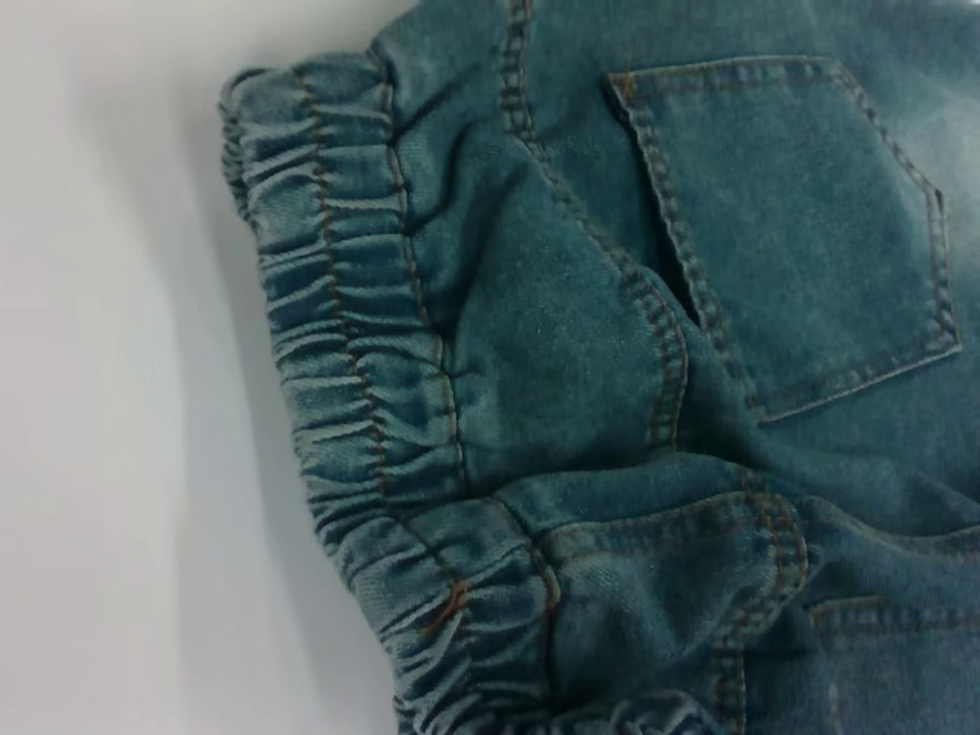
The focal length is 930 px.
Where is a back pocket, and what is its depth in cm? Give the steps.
Pixel: (804, 221)
Edge pixels: (745, 58), (867, 385)
Apparent span = sqrt((867 - 745)^2 + (385 - 58)^2) = 349 px
Real span: about 12.0 cm
Depth = focal length * real span / apparent span = 930 * 12.0 / 349 = 32.0 cm
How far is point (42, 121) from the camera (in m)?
0.22
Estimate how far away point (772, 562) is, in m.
0.24
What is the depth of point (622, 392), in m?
0.25
